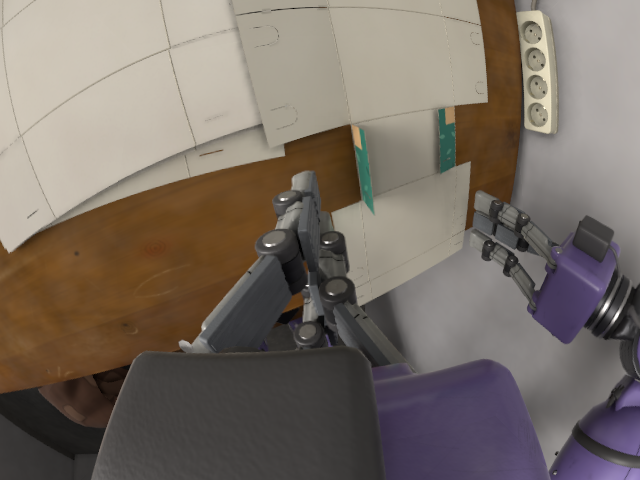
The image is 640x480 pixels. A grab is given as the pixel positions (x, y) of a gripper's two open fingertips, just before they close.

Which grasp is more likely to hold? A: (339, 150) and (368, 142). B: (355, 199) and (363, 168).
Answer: A

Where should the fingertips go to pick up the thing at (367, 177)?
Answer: [[342, 172], [371, 162]]

